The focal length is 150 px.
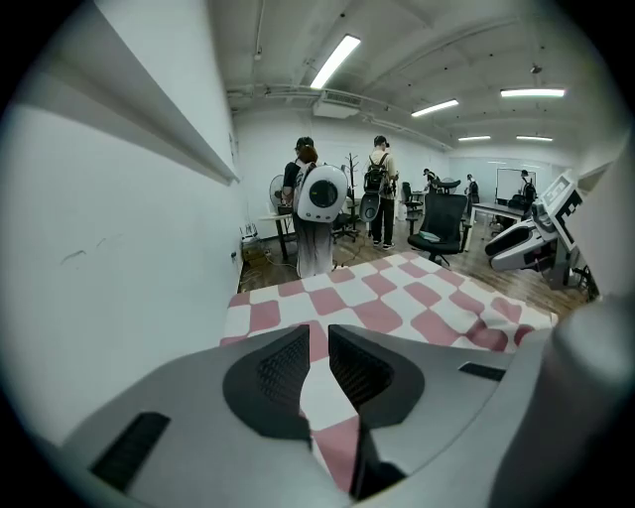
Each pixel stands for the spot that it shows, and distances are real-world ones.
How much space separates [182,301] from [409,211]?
5.750m

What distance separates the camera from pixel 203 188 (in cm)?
106.2

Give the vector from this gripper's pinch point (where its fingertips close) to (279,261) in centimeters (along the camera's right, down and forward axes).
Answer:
(-62.5, 7.8, 221.7)

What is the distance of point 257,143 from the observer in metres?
2.673

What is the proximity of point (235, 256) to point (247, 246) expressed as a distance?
44.8 cm

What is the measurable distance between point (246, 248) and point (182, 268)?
1697 millimetres

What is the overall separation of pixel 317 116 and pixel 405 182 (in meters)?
3.391

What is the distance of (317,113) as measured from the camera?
264.4 cm

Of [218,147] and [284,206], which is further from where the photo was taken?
[284,206]

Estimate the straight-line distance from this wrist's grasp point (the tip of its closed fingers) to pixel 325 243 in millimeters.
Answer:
1342

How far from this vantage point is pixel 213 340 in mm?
717

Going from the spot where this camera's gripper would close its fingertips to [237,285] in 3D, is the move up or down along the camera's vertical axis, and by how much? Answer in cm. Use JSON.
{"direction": "down", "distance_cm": 32.3}

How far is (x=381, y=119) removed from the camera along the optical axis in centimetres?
294.7

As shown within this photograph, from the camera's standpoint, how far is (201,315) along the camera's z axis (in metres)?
0.690

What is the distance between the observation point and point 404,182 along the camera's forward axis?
4300 mm

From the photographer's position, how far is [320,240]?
1418mm

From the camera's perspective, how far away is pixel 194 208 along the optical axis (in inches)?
33.69

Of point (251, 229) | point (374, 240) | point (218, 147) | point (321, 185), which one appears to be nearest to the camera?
point (321, 185)

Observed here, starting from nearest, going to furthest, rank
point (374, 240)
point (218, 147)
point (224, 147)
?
1. point (218, 147)
2. point (224, 147)
3. point (374, 240)

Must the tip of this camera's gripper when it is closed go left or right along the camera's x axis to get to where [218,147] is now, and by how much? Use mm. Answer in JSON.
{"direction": "left", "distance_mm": 982}

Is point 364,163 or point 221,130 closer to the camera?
point 221,130

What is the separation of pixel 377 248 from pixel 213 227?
7.373 feet

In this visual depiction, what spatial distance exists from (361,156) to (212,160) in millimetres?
3667

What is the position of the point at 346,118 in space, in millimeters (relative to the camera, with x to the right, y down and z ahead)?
(734, -3477, 3063)

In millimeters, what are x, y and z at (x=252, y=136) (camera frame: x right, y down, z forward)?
(-1406, -2504, 2581)

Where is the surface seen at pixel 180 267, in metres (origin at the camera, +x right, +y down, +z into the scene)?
(-0.684, 0.071, 0.586)

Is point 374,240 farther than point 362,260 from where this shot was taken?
Yes
